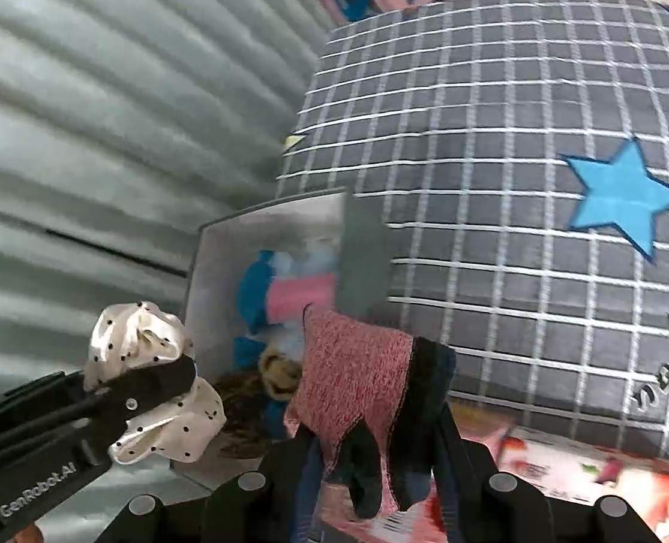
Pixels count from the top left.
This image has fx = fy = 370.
1. Where in the image do you see a pink-and-navy sock, and how far from the camera (in mm)?
[356, 381], 104 millimeters
